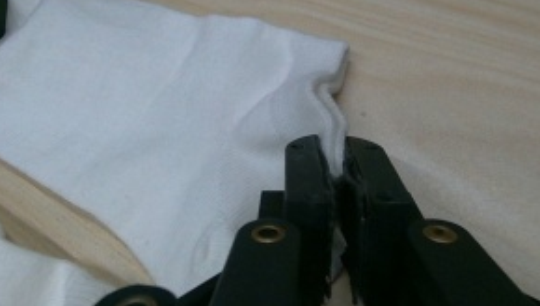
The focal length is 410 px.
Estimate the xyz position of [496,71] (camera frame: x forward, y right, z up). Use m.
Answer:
(0.120, 0.070, 0.025)

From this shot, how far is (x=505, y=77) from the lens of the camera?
0.389ft

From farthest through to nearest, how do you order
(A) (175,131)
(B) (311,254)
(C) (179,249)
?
(A) (175,131) → (C) (179,249) → (B) (311,254)

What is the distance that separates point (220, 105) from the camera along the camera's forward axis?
0.397 ft

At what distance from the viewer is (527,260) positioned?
0.316ft

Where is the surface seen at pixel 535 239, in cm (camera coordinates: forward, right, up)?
(9.8, 6.7, -2.2)

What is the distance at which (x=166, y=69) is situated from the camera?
141 millimetres

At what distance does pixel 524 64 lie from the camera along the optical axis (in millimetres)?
119

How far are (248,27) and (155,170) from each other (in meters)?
0.060

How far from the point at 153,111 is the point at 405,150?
7.8 centimetres

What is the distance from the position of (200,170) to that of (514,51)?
103 millimetres

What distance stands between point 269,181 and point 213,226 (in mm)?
17

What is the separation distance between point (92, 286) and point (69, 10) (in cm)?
11.4

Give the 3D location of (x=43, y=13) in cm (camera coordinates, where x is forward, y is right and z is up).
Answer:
(16.8, -9.1, 5.6)

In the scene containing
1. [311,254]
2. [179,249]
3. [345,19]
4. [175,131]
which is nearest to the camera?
[311,254]

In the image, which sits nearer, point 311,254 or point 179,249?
point 311,254

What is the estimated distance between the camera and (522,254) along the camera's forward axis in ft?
0.318

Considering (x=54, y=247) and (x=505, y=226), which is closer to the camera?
(x=505, y=226)

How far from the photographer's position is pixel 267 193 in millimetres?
88

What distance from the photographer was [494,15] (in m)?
0.129

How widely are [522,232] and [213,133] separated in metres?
0.086

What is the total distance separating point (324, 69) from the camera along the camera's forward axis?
0.379 feet

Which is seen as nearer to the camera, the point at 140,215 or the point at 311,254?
the point at 311,254
